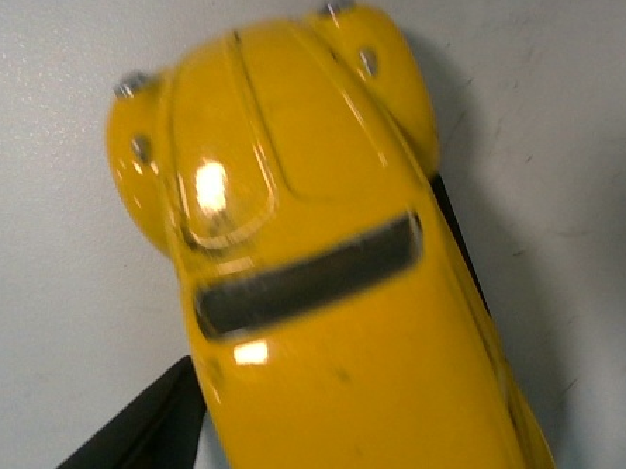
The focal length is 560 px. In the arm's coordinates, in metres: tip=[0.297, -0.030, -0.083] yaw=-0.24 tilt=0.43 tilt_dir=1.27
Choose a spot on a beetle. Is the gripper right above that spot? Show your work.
Beetle: at (325, 318)
Where the gripper would land: (398, 365)
Offset right in the picture ≈ -0.013 m
Offset up in the picture ≈ 0.014 m
Picture right, in the arm's axes = (cos(yaw), sin(yaw)) = (cos(-0.24), sin(-0.24)) = (0.971, -0.238)
Picture up, in the arm's axes = (-sin(yaw), cos(yaw)) = (0.238, 0.971)
Move = offset right × picture right + offset up × picture up = -0.013 × (0.971, -0.238) + 0.014 × (0.238, 0.971) = (-0.009, 0.017) m
Target = tip + move = (0.297, -0.030) + (-0.009, 0.017) = (0.288, -0.013) m
Length of the move = √((-0.009)² + 0.017²) = 0.019 m
Lined up (within 0.02 m)? 0.019 < 0.02, so yes
